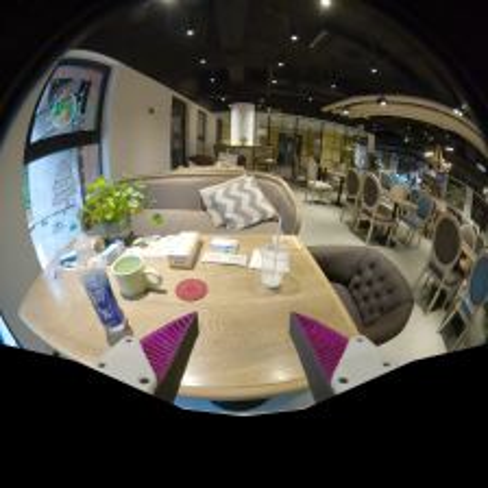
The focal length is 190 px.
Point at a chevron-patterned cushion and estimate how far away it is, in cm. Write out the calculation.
Location: (240, 203)
Endpoints: (220, 214), (262, 196)
Apparent size = sqrt((262 - 220)^2 + (214 - 196)^2) = 46 px
Actual size: about 35.5 cm
Depth = focal length * actual size / apparent size = 190 * 35.5 / 46 = 146.6 cm
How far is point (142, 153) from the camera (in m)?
2.292
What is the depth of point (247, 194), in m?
1.433
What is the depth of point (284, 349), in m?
0.352
